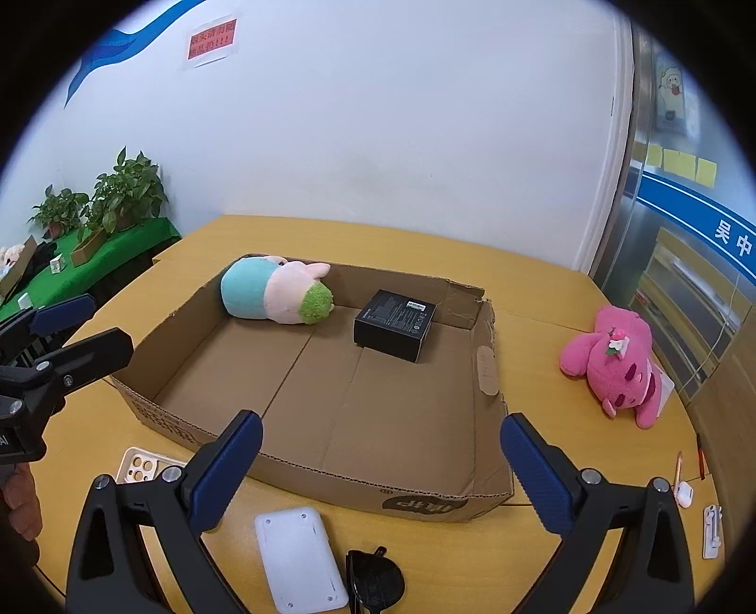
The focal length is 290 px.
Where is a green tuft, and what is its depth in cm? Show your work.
Pixel: (319, 299)
Edges: (307, 323), (325, 287)
Size in pixels = sqrt((325 - 307)^2 + (323 - 287)^2) = 40 px
Real size ≈ 6.2 cm
Distance = focal length * real size / size in pixels = 290 * 6.2 / 40 = 45.0 cm
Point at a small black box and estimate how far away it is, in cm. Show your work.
Pixel: (392, 325)
Edges: (360, 313), (426, 334)
Size in pixels = sqrt((426 - 360)^2 + (334 - 313)^2) = 69 px
Real size ≈ 10.2 cm
Distance = focal length * real size / size in pixels = 290 * 10.2 / 69 = 42.9 cm
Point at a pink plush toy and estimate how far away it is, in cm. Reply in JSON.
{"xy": [618, 365], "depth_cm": 33.9}
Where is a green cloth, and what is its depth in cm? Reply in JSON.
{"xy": [140, 242], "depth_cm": 87.4}
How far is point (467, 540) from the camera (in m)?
0.232
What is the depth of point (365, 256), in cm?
71.8
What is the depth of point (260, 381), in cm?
36.7
